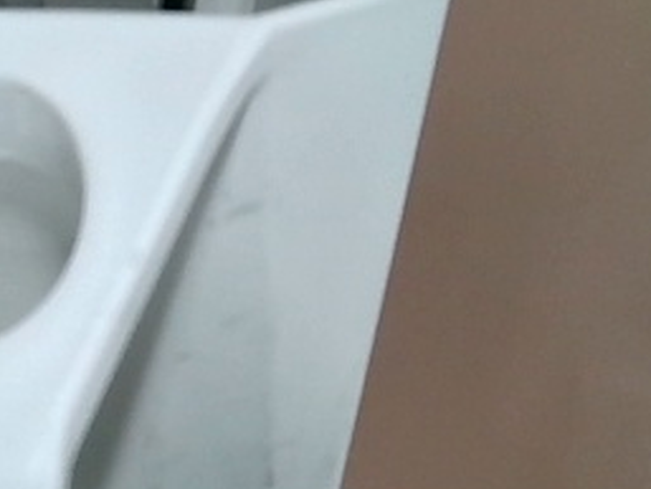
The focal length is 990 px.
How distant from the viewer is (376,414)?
538 millimetres

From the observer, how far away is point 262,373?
0.112 meters

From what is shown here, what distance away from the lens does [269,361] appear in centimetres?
11.2

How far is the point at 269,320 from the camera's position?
4.28 inches

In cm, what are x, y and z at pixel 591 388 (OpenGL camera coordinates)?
(14.5, -8.0, -58.7)

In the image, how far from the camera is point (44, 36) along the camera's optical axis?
3.52 inches

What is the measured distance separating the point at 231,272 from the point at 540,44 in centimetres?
52.9

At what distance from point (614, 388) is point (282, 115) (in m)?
0.530

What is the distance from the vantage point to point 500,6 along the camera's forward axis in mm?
592

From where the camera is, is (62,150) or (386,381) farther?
(386,381)

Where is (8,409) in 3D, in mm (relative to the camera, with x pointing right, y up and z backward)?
(-26, -14, -79)

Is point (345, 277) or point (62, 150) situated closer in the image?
point (62, 150)

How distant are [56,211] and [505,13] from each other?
534 mm

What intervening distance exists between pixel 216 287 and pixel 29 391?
2.6 cm

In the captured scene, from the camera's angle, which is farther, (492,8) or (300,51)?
(492,8)

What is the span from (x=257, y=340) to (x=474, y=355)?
0.466m

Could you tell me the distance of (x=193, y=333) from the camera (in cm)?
10.1

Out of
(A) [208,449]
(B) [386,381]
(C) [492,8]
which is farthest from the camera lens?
(C) [492,8]

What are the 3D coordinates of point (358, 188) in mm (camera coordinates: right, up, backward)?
(3, 6, -111)

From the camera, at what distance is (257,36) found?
0.302 ft

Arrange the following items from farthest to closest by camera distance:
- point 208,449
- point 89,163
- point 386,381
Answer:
1. point 386,381
2. point 208,449
3. point 89,163

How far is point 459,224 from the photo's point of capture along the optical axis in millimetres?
568
